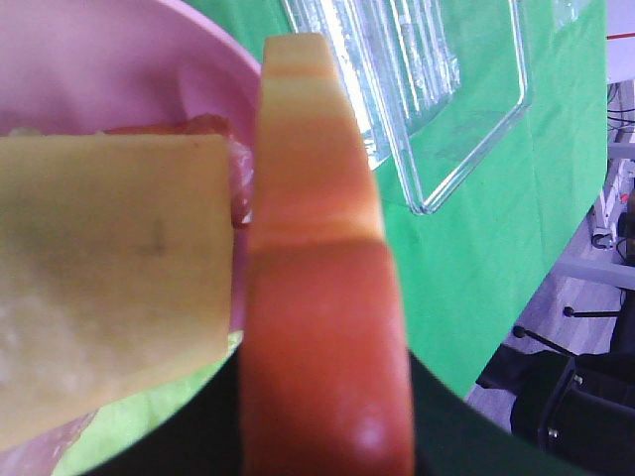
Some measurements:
### Tell me the distance from the camera to the spot at pixel (595,194). Report lengths in centimeters. Leave out the unit.
57.1

### Determine the additional camera distance of the spot at pixel (545,433) over the spot at pixel (116,50). Report lengths in centimeters. Leave out the unit.
28.7

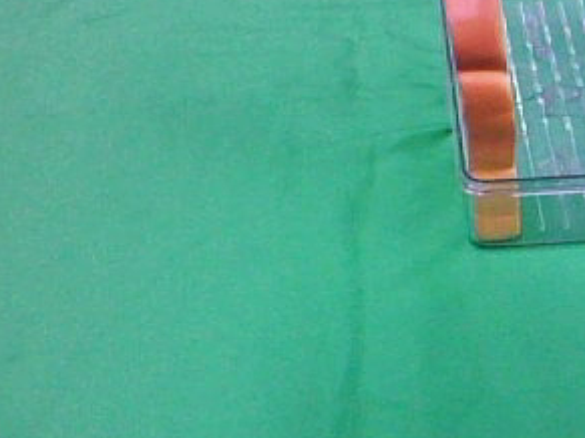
### Tell me the distance from the camera to the spot at pixel (149,215). Report lengths in centimeters. Leave out the unit.
47.2

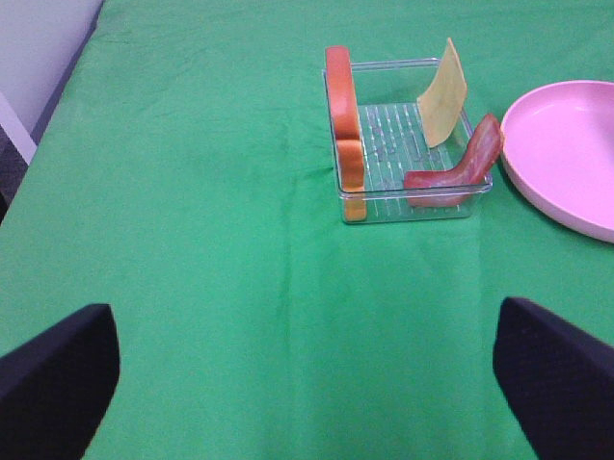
### Tell me the distance from the camera to the spot at pixel (283,121). Report lengths in centimeters. Leave out the unit.
53.6

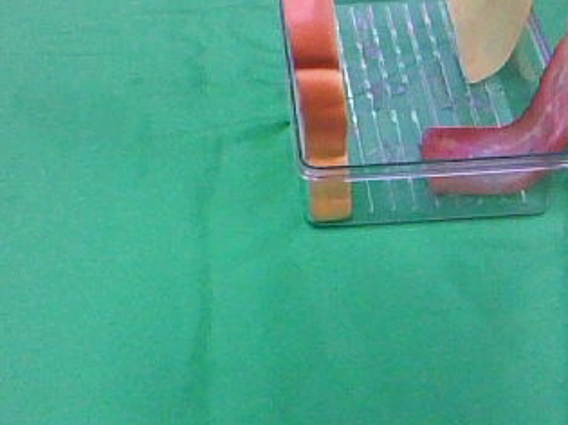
### Tell me the distance from the camera to the spot at pixel (435,180). Report lengths in centimeters. Leave out the unit.
42.5

